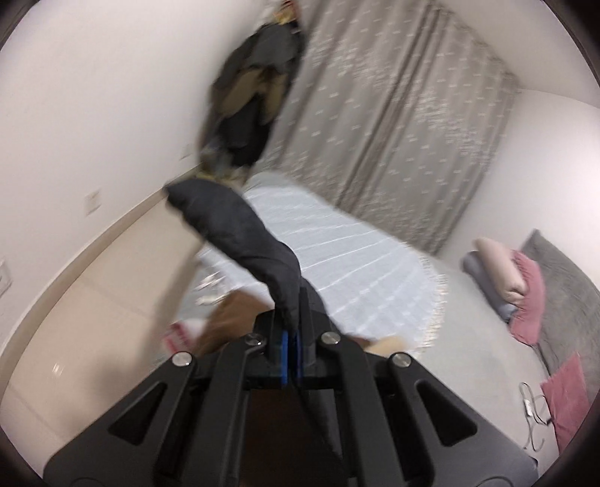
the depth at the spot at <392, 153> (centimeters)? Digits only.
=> 169.2
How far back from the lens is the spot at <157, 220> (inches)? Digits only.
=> 45.3
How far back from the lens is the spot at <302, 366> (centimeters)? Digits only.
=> 7.0
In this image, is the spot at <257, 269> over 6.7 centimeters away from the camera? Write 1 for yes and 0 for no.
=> 1
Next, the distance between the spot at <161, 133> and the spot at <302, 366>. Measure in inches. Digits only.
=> 52.3
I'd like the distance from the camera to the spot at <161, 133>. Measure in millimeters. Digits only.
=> 1015
